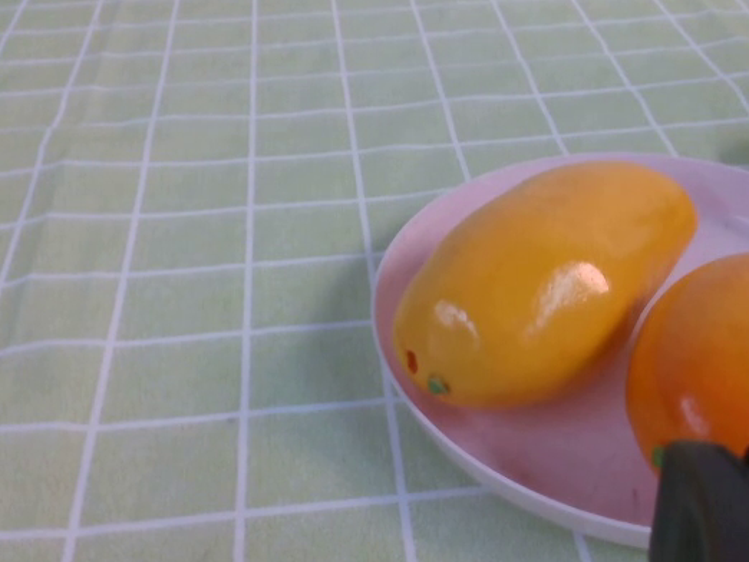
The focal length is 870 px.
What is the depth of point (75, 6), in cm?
53.1
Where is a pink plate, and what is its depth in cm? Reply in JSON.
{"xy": [566, 460], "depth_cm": 26.5}
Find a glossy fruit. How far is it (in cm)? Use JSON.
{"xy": [521, 303], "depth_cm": 24.5}
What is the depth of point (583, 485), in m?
0.258
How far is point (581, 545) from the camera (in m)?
0.246
